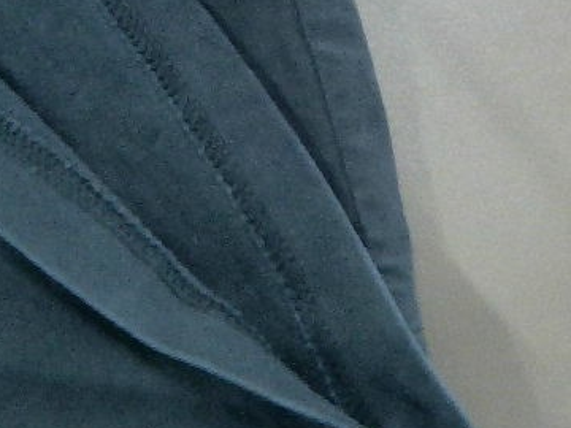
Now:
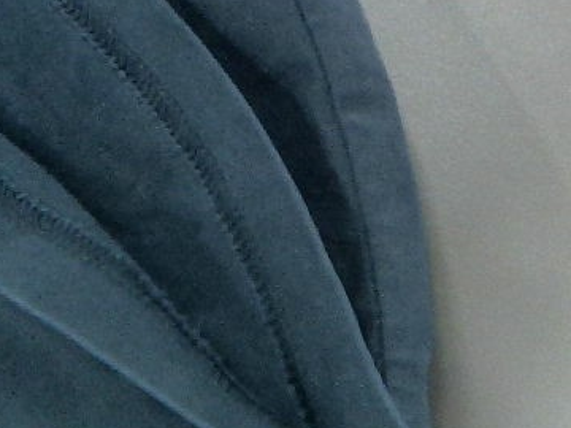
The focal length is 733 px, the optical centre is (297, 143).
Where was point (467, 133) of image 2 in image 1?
[424, 92]
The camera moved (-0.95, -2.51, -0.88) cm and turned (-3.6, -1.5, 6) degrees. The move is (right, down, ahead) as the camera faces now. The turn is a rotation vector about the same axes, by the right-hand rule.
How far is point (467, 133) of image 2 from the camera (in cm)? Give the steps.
In image 1: (424, 92)
Lens distortion: small
Without the rotation = (424, 92) rotated by (3.6, 1.5, -6) degrees = (436, 31)
Parallax in y = 31 - 133 = -102 px
Pixels from centre = 31 - 143 = -112 px
Depth = (focal length * move down - pixels from centre * move ahead) / parallax = (733 * (-2.51) - (-112) * (-0.88)) / (-102) = (-1839.83 - 98.56) / (-102) = -1938.39 / (-102) = 19.0 cm
